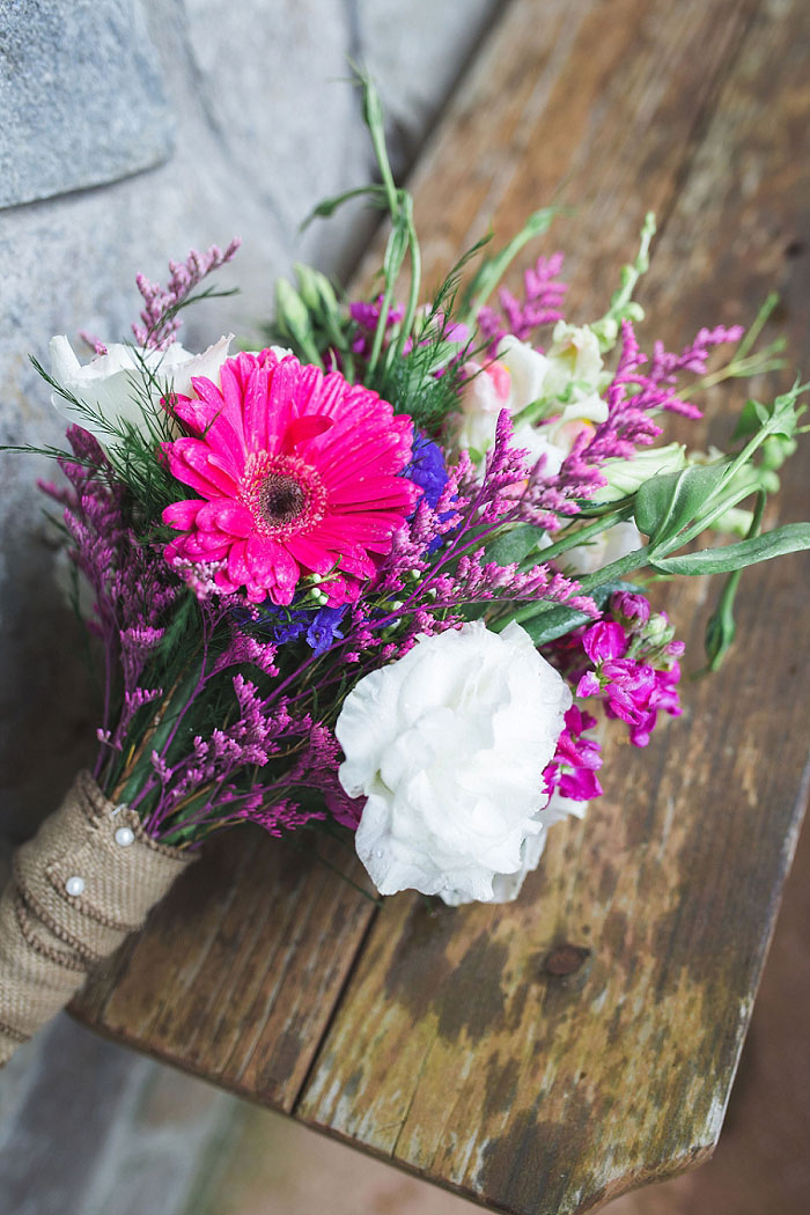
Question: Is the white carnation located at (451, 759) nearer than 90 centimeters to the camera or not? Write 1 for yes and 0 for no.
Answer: 1

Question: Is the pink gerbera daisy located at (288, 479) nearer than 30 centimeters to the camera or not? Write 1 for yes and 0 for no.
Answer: 0

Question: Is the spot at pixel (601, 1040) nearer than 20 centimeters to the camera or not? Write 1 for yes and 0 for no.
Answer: 0

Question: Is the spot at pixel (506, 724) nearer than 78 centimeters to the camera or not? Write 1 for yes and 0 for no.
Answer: 1

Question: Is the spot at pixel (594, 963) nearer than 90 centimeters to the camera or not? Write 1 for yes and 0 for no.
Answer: 1

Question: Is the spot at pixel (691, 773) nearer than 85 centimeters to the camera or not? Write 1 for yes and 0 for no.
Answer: 1

